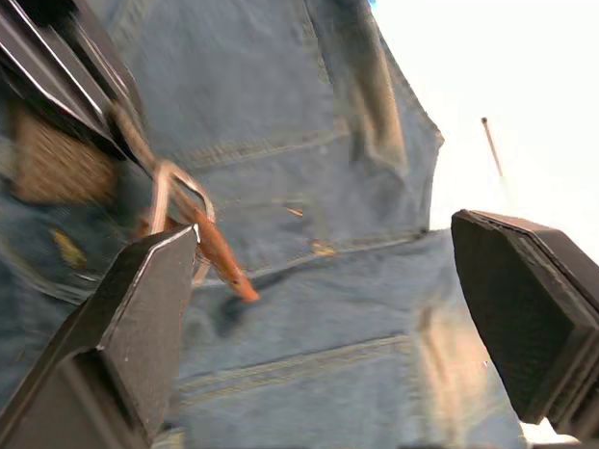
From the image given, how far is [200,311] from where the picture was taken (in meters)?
0.18

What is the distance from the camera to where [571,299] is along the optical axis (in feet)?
0.21

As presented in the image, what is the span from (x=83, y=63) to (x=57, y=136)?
2.9 cm

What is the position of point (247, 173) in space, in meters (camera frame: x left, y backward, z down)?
(0.030, -0.224, -0.030)

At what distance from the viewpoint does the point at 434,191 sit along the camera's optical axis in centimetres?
40.4

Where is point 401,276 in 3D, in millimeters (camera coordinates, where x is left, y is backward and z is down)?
(-78, -290, 40)

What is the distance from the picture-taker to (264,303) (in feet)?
0.67

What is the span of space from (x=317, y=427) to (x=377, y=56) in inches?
11.07

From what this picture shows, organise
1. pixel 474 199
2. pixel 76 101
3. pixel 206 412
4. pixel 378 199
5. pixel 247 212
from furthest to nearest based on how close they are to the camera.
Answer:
pixel 474 199 → pixel 378 199 → pixel 247 212 → pixel 206 412 → pixel 76 101

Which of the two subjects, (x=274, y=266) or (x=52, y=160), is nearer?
(x=52, y=160)

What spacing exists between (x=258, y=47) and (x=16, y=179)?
7.20 inches

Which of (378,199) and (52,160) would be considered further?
(378,199)

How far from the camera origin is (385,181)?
12.33 inches

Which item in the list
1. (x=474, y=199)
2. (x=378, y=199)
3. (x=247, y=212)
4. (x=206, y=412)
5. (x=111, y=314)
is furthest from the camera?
(x=474, y=199)

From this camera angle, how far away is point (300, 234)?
0.24 meters

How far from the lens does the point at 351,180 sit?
0.971 ft

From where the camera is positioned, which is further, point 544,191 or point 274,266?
point 544,191

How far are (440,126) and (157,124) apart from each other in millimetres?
383

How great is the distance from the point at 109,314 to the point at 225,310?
128 millimetres

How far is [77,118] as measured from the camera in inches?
5.33

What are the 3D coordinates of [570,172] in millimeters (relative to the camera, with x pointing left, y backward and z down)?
(-380, -517, -72)

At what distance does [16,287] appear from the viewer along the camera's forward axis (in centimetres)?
13.2

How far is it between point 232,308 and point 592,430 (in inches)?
6.04
